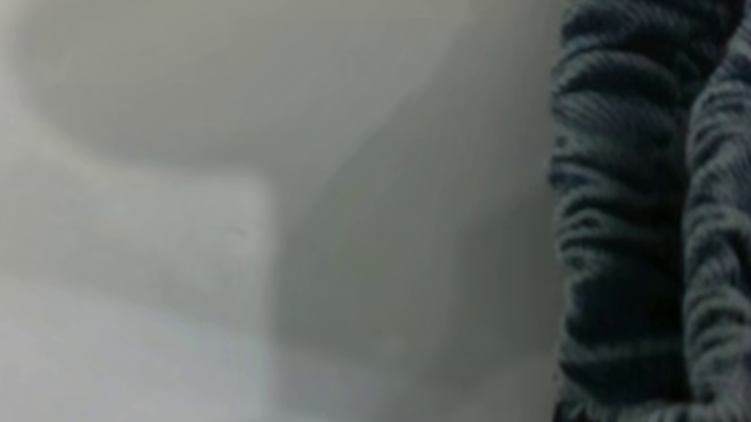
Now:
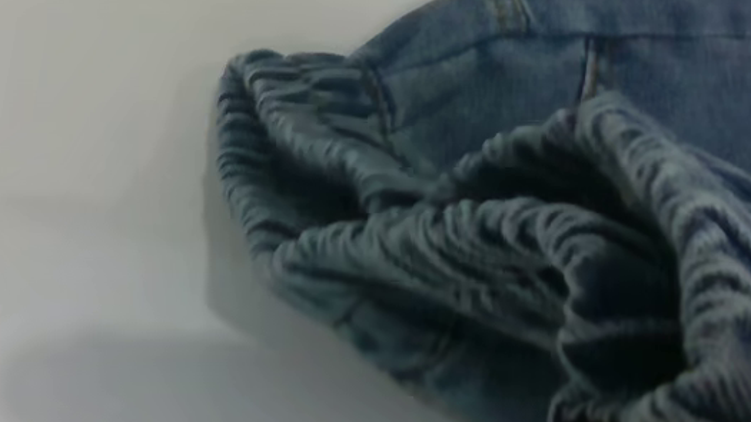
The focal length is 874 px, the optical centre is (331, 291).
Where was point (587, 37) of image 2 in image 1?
out of view
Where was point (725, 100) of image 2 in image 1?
out of view
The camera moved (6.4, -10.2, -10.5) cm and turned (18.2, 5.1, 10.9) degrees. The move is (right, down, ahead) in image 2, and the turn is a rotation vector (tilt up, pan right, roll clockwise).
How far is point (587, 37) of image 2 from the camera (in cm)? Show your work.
Same point in image 1: out of view, so can't triangulate
Estimated depth ≈ 30.2 cm
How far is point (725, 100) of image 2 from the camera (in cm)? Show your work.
Same point in image 1: out of view, so can't triangulate
Estimated depth ≈ 30.9 cm
